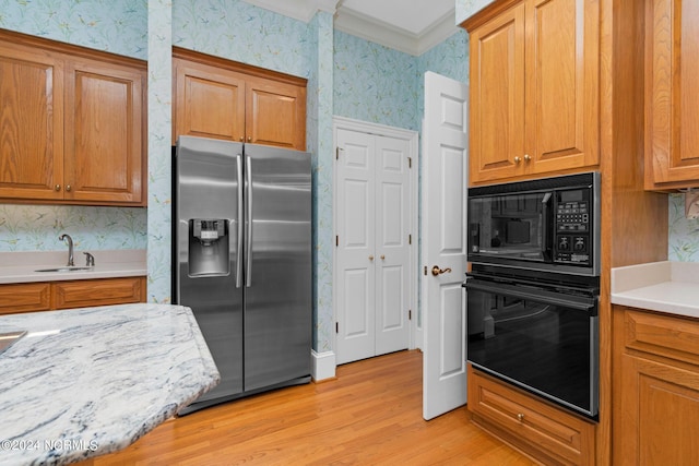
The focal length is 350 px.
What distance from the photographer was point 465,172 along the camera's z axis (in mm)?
2283

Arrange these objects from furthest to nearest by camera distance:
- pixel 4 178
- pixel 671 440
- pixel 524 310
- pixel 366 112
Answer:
pixel 366 112 → pixel 4 178 → pixel 524 310 → pixel 671 440

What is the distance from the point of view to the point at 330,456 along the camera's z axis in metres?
1.84

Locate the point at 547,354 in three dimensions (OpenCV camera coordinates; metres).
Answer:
(0.95, 0.58, 1.68)

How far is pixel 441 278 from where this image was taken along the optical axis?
85.7 inches

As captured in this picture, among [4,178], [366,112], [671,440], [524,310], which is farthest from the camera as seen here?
[366,112]

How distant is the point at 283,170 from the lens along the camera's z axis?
8.38 ft

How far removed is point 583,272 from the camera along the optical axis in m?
1.56

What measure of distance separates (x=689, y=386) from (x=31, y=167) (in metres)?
3.62

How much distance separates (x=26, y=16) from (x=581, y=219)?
11.4ft

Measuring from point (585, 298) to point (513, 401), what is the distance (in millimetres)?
713

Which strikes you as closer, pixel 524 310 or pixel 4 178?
pixel 524 310

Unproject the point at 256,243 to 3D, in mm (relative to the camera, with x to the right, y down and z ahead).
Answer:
(-658, 77, 2457)

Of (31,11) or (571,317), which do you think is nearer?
(571,317)

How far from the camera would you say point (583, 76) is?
1592mm

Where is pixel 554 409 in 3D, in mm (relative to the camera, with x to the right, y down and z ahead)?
(989, 854, 1685)

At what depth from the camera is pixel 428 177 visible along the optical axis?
6.96 feet

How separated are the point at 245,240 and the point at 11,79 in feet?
5.76

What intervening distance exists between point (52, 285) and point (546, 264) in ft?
9.17

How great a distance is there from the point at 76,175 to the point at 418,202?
2.76 meters

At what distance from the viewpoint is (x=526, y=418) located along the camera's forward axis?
5.90 feet

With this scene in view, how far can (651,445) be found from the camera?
1403mm

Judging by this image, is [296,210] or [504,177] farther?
[296,210]
